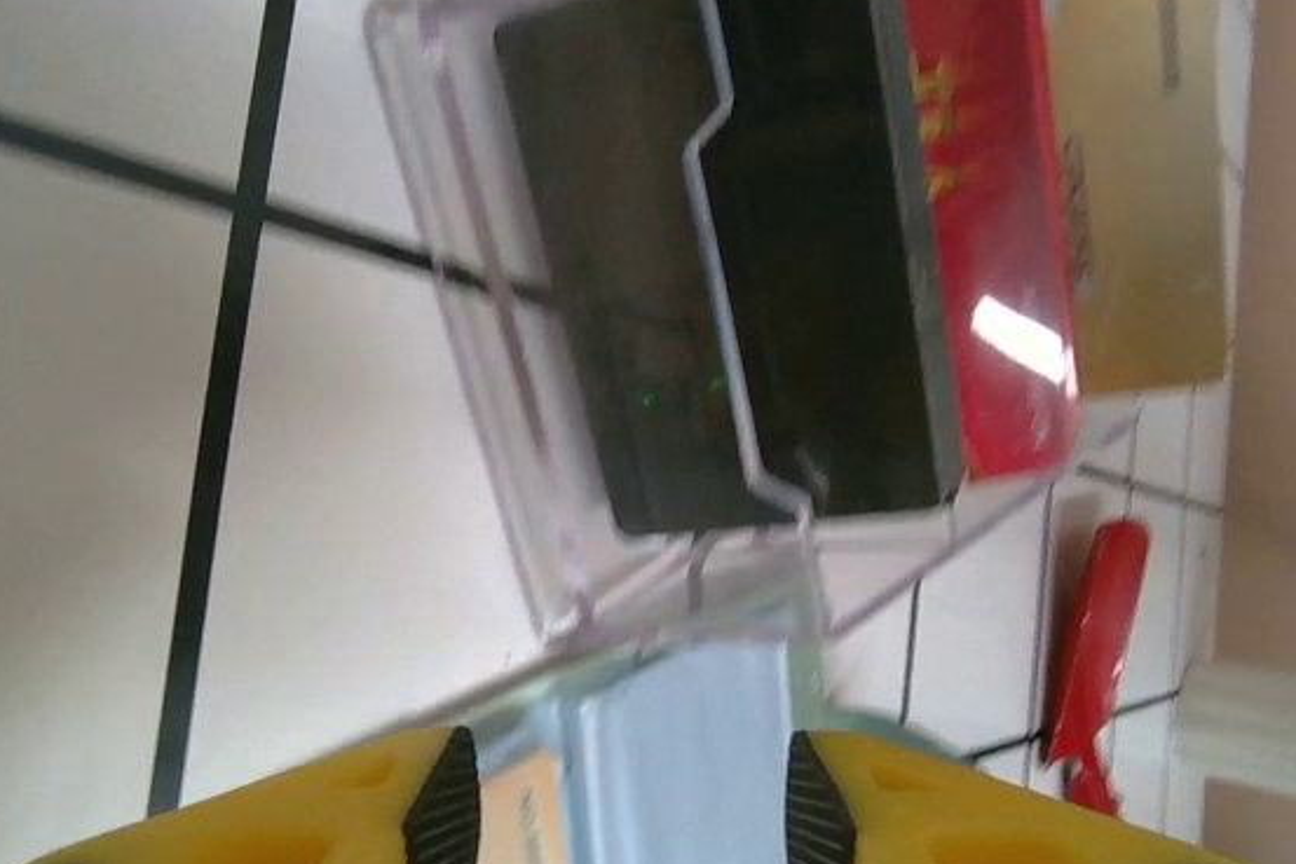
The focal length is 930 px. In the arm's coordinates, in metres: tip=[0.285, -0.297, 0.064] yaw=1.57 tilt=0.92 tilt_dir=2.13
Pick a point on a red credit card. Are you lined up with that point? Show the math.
Red credit card: pixel (976, 17)
Going straight down, the gripper lands at: (337, 669)
Gap right in the picture ≈ 0.074 m
Gap up in the picture ≈ 0.097 m
Picture right, in the arm's axes = (cos(yaw), sin(yaw)) = (cos(1.57), sin(1.57)) = (0.001, 1.000)
Picture up, in the arm's axes = (-sin(yaw), cos(yaw)) = (-1.000, 0.001)
Move = gap right × picture right + gap up × picture up = 0.074 × (0.001, 1.000) + 0.097 × (-1.000, 0.001) = (-0.097, 0.074) m
Target = tip + move = (0.285, -0.297) + (-0.097, 0.074) = (0.188, -0.223) m
Distance to move = √((-0.097)² + 0.074²) = 0.122 m
Lined up (within 0.02 m)? 0.122 ≥ 0.02, so no
